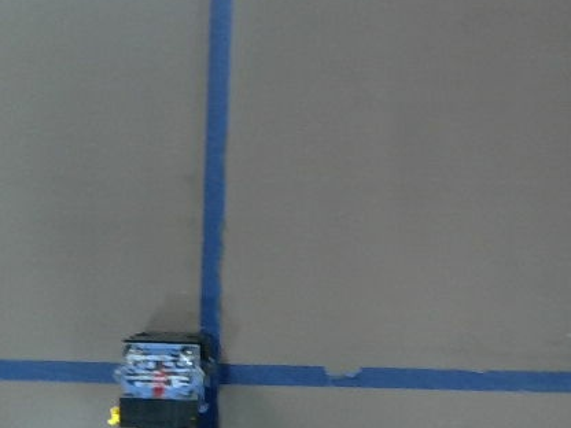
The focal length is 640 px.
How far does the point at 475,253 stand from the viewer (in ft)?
0.939

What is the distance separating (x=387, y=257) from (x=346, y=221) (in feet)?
0.082

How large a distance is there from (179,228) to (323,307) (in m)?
0.076

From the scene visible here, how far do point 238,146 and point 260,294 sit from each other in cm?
6.9

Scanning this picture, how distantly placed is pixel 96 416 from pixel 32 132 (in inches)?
5.30

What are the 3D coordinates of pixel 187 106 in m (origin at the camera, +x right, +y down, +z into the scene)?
(-0.044, -0.049, 0.295)

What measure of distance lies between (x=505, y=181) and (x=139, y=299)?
17.6cm

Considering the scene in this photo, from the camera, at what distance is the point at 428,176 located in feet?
0.944

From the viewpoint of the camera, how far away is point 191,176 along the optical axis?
29.5 centimetres

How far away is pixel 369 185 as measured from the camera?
0.290 metres

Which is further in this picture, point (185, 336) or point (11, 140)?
point (11, 140)

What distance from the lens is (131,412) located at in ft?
0.872

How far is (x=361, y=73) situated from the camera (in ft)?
0.951

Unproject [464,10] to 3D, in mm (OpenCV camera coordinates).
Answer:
(80, -91, 287)

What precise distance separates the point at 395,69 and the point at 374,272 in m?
0.092

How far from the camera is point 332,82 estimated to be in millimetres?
291

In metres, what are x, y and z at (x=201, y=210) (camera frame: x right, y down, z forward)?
(-0.038, -0.001, 0.295)

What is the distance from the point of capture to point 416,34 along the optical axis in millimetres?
288

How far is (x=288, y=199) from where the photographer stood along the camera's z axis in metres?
0.292
